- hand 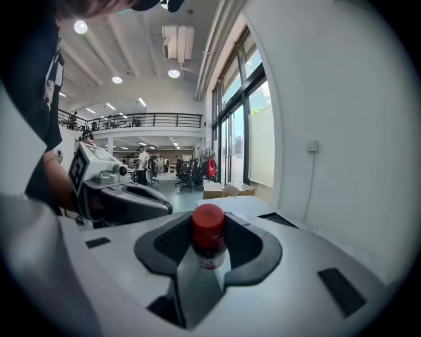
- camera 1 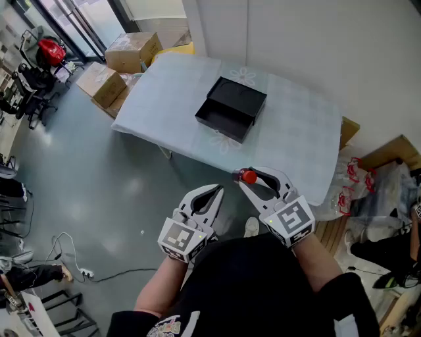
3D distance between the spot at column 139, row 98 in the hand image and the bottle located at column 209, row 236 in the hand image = 24 feet
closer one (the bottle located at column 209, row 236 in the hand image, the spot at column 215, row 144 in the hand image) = the bottle located at column 209, row 236 in the hand image
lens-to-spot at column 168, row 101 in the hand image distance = 16 feet
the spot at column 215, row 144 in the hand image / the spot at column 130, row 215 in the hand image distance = 13 feet
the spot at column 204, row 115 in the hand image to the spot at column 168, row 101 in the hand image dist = 8 feet
